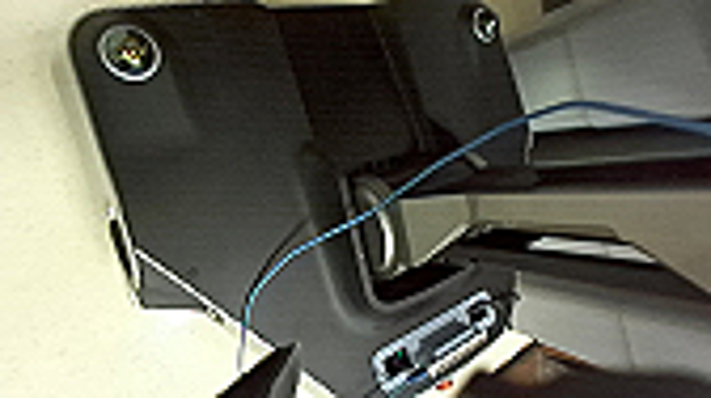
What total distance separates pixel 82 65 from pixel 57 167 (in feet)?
1.00

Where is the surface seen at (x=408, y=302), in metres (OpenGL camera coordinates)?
(0.067, -0.132, -0.485)

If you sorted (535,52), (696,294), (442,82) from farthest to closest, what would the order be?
1. (535,52)
2. (442,82)
3. (696,294)

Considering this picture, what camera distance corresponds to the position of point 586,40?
665 millimetres

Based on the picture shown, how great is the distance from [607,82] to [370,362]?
611 mm

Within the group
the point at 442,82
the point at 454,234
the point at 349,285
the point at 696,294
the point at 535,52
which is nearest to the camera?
the point at 696,294

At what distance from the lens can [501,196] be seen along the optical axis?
31.4 cm

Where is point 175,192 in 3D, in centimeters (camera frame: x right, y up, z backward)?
(-19.3, 0.7, -41.0)

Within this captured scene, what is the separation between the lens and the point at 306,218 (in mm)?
456

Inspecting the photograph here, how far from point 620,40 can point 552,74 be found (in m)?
0.13

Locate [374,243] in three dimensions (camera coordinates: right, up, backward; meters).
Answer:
(0.022, -0.051, -0.438)

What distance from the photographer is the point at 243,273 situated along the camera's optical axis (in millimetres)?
421

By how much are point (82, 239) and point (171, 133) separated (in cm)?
33.5

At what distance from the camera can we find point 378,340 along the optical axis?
487 millimetres

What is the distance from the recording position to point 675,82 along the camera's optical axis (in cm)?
59.1

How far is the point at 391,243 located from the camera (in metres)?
0.42

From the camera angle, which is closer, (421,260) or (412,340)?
(421,260)

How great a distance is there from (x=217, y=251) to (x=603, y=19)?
2.289 ft

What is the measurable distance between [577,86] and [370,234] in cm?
53.5

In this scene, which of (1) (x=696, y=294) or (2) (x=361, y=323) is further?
(2) (x=361, y=323)

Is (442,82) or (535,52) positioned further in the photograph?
(535,52)

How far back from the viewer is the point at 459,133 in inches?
23.70

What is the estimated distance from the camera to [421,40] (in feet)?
1.92
